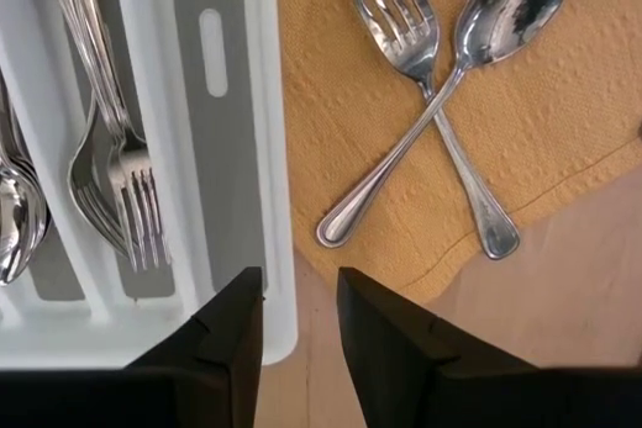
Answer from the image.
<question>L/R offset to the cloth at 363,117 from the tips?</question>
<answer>4 centimeters right</answer>
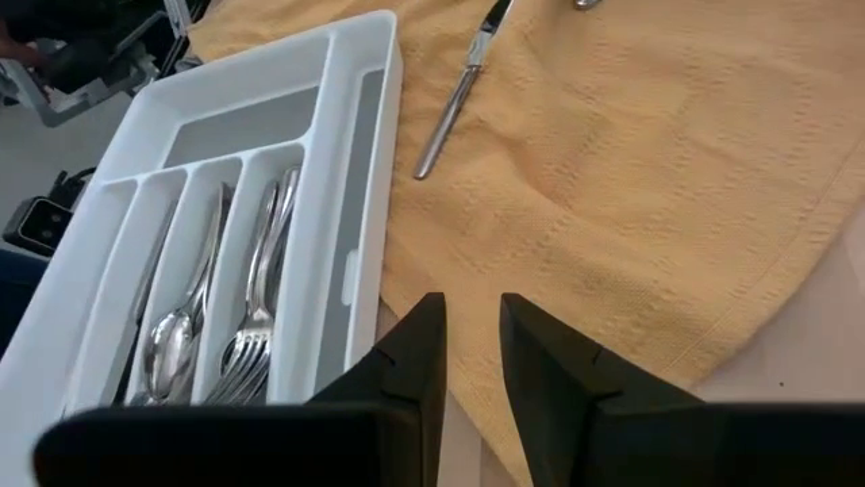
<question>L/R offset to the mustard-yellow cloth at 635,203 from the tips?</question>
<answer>12 centimeters right</answer>
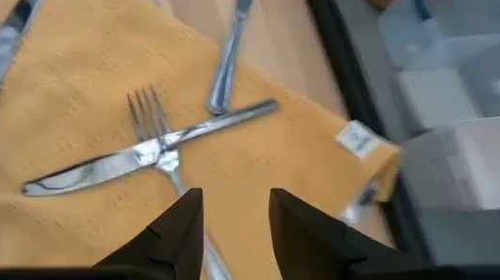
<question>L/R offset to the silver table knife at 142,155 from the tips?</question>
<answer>6 centimeters left</answer>
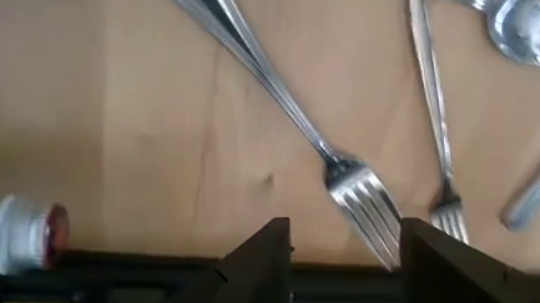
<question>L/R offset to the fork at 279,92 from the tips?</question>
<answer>2 centimeters left</answer>
